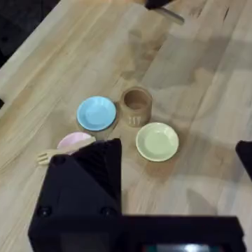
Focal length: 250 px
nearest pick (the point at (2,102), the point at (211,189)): the point at (211,189)
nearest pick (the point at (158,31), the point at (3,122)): the point at (3,122)
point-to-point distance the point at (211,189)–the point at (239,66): 11 inches
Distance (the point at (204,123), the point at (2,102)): 17 inches
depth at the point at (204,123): 20 inches
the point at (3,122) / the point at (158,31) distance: 16 inches
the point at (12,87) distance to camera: 22 inches
